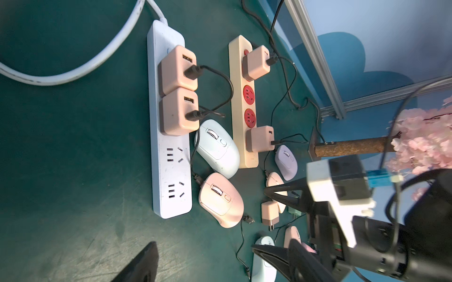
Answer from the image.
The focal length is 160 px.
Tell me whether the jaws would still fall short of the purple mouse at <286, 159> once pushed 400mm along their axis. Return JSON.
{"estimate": false}
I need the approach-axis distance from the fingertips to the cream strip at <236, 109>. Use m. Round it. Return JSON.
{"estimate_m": 0.25}
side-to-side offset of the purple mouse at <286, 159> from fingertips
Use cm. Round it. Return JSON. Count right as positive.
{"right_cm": 17}
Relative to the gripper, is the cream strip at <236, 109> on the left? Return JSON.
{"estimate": false}
